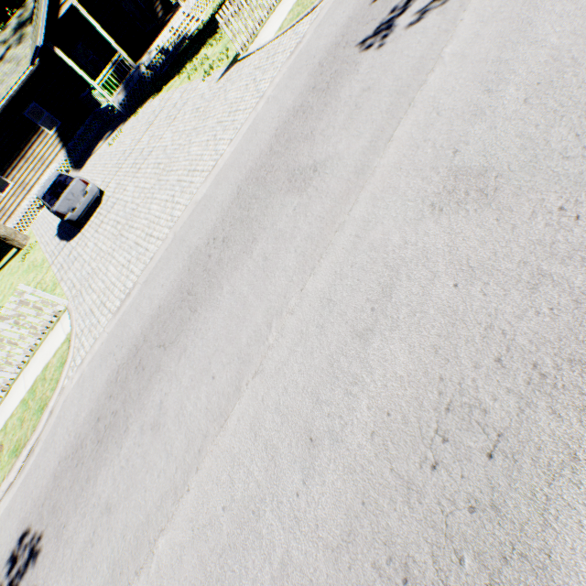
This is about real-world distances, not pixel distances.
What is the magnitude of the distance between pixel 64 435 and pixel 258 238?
554 centimetres

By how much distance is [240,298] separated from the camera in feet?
15.5

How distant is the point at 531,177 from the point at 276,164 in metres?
4.27

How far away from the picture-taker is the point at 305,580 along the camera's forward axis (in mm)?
2600

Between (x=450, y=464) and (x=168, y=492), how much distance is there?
347 centimetres

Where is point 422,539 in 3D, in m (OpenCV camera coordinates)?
(1.01, 1.93, 2.29)

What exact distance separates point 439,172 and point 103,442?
668cm

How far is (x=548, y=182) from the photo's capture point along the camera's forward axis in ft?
9.62

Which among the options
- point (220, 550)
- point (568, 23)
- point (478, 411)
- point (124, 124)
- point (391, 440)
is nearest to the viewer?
point (478, 411)

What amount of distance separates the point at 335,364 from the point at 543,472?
1859 mm

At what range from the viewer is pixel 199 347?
475cm

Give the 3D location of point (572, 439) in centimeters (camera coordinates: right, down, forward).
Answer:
(200, 104, 209)

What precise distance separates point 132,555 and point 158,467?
0.98 meters

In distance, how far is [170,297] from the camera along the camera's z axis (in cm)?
592

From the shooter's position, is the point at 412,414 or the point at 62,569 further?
the point at 62,569

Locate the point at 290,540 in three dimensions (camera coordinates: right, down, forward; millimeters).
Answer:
(-22, 2368, 2801)

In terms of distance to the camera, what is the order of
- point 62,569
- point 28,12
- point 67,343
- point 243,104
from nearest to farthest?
point 62,569, point 67,343, point 243,104, point 28,12

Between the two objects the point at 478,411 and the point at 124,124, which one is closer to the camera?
the point at 478,411

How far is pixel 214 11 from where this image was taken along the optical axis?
56.3ft

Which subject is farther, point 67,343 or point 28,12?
point 28,12

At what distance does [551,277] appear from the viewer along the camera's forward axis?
2.57 m

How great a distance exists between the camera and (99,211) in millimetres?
11953

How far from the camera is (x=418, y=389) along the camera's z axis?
2.76 m
